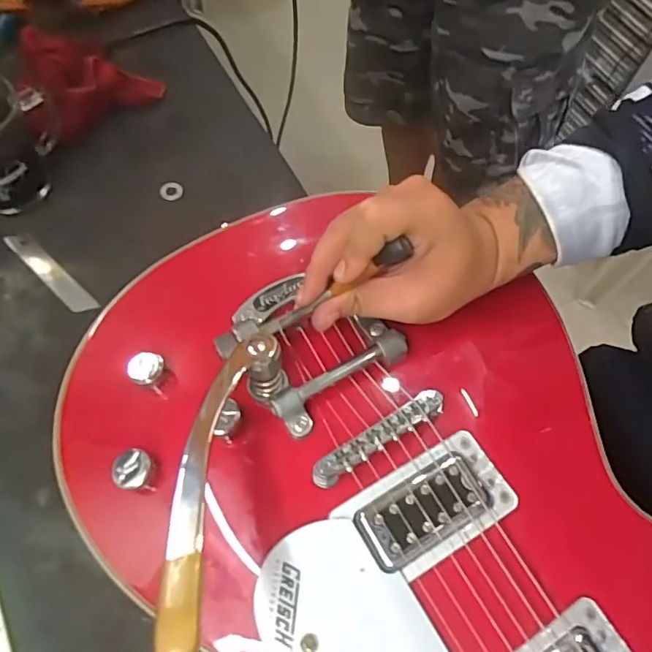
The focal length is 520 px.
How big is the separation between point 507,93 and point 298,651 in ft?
2.293

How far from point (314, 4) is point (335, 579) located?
1.594 metres

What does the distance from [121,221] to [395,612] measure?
364 millimetres

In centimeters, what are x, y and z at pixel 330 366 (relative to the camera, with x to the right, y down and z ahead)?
(0.2, 2.4, 31.1)

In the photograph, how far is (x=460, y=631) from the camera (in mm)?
247

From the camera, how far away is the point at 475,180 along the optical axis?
840 millimetres

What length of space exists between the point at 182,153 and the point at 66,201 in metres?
0.109

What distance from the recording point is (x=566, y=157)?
1.025 ft

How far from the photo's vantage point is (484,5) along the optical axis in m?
0.626

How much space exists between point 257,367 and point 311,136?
1554 mm

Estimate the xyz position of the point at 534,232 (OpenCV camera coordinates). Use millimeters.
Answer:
(125, -56, 310)

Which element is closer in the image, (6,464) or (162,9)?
(6,464)

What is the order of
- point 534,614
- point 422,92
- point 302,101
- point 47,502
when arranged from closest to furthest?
point 534,614 → point 47,502 → point 422,92 → point 302,101

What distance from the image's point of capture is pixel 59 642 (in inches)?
12.22

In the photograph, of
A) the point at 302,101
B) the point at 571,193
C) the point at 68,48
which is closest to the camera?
the point at 571,193

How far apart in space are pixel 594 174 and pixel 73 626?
0.415m

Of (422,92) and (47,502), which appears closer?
(47,502)

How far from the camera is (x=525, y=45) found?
637 mm

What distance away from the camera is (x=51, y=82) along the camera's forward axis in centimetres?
44.0

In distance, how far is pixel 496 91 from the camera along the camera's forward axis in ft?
2.277

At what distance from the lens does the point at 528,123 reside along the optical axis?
73.3 cm

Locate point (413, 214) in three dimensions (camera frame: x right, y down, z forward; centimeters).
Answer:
(4.5, -5.7, 26.3)

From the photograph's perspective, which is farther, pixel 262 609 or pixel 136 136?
pixel 136 136
